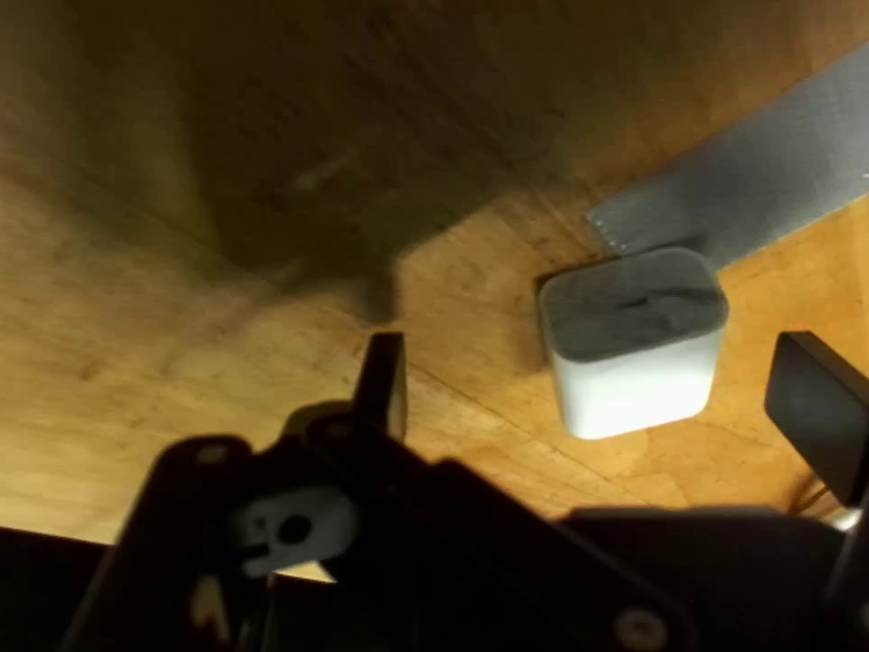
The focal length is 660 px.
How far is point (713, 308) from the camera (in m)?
0.151
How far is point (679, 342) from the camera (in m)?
0.149
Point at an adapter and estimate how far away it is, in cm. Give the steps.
Position in the image: (635, 353)
Edges: (552, 362), (727, 319)
Size in the image = √((727 - 552)² + (362 - 319)²) = 180 px
Actual size ≈ 4.0 cm
Depth = focal length × actual size / size in the image = 660 × 4.0 / 180 = 14.7 cm
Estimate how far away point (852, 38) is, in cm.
12.4
